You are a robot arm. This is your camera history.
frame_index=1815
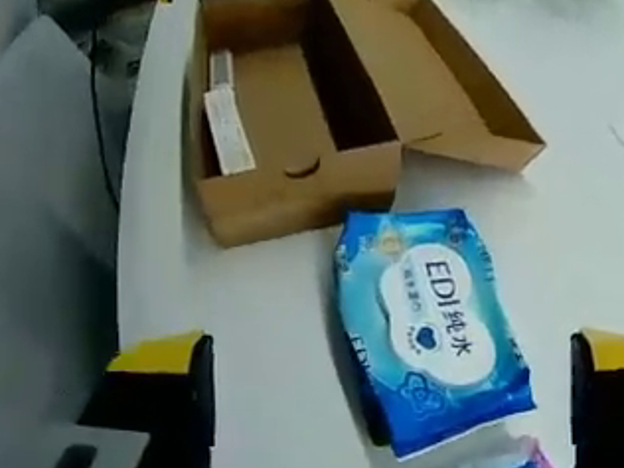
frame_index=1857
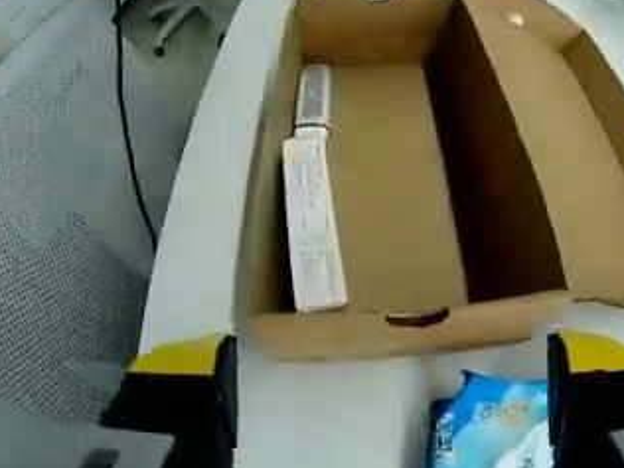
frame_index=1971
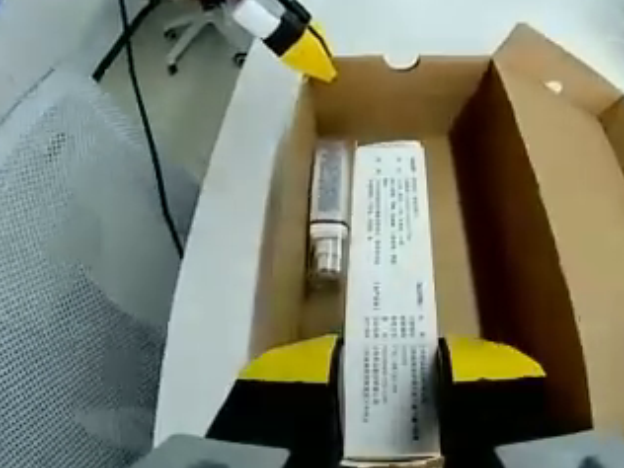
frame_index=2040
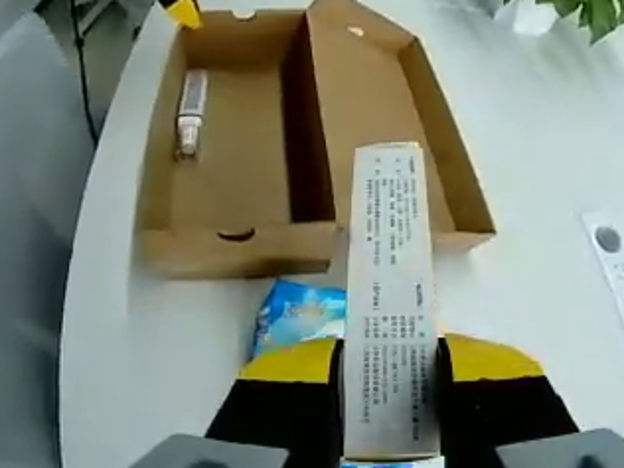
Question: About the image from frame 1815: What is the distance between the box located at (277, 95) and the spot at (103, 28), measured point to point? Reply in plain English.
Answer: Best guess: 210.1 centimeters.

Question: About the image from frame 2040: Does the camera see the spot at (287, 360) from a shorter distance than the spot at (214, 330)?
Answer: yes

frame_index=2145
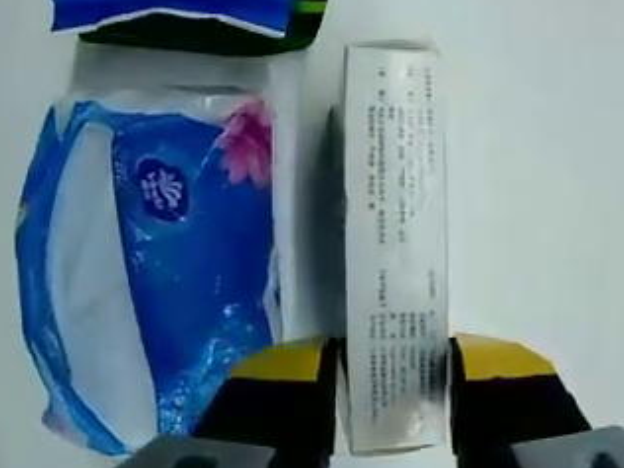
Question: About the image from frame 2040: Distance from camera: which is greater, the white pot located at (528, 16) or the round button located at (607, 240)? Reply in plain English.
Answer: Looks like the white pot.

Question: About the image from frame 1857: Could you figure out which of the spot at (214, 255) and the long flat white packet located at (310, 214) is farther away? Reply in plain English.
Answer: the spot at (214, 255)

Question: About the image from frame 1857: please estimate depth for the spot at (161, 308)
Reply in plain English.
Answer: Roughly 29.1 centimeters from the viewpoint.

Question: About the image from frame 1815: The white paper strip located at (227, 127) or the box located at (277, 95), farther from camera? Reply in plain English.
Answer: I'd go with the box.

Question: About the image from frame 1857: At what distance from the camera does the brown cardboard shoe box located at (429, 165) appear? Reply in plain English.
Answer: Maybe 32.4 centimeters.

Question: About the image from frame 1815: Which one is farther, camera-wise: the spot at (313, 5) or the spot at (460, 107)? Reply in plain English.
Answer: The spot at (313, 5).

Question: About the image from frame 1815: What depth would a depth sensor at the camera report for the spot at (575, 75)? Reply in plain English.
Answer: Maybe 45.7 centimeters.

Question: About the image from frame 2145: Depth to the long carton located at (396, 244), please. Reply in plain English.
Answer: Roughly 10.6 centimeters from the viewpoint.

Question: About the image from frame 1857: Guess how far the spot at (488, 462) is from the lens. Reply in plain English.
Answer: Approximately 18.0 centimeters.

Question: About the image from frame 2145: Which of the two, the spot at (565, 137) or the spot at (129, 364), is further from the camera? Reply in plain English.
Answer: It's the spot at (565, 137).

